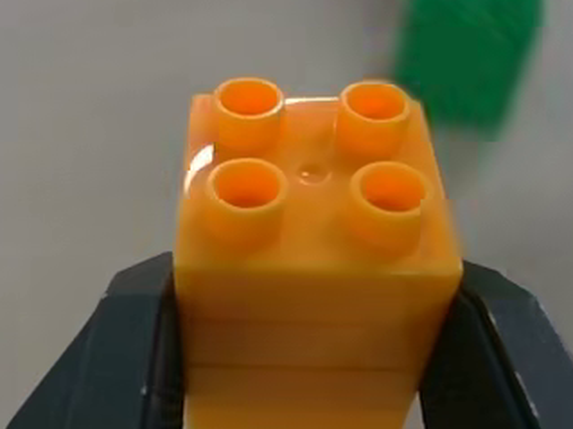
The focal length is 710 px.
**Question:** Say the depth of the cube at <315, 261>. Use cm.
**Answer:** 8.0 cm.

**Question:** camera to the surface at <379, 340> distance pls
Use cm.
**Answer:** 8.7 cm.

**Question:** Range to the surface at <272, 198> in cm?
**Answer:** 8.3 cm.

